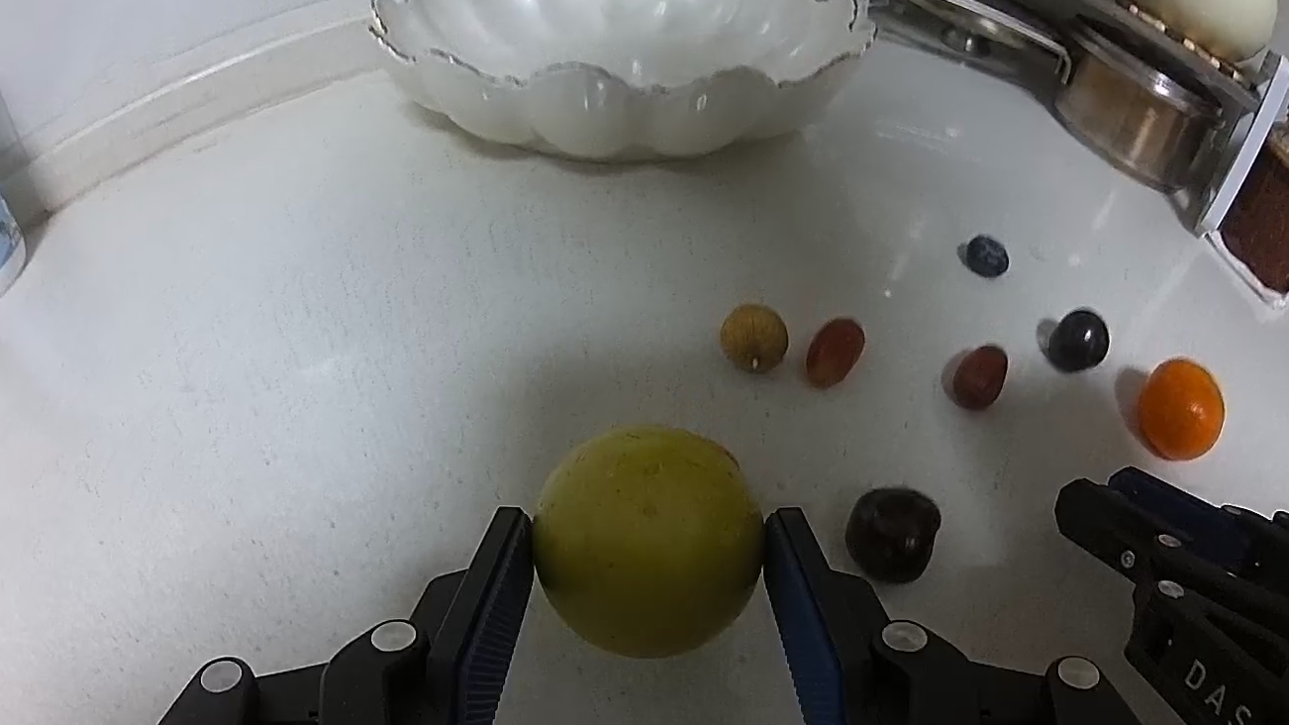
If the photo were rotated 90 degrees clockwise, would the yellow-green fruit located at (645, 526) appear below or above the brown fruit located at (839, 343)?

Above

If this photo were mirrored left-to-right, would the yellow-green fruit located at (645, 526) then appear to the left of the brown fruit located at (839, 343)?

No

Which of the yellow-green fruit located at (645, 526) or the brown fruit located at (839, 343) would a wiper moving upward from the image's bottom border reach sooner?

The yellow-green fruit

For the brown fruit located at (839, 343) and the yellow-green fruit located at (645, 526) to be equally far from the camera by moving only the yellow-green fruit located at (645, 526), should the yellow-green fruit located at (645, 526) go toward the camera or away from the camera?

Away from the camera

If objects were handed over in order from the top of the image to the bottom, which of the yellow-green fruit located at (645, 526) or the brown fruit located at (839, 343) would be handed over last?

The yellow-green fruit

If the yellow-green fruit located at (645, 526) were put where the brown fruit located at (839, 343) is and the brown fruit located at (839, 343) where the yellow-green fruit located at (645, 526) is, would the brown fruit located at (839, 343) be moving away from the camera?

No

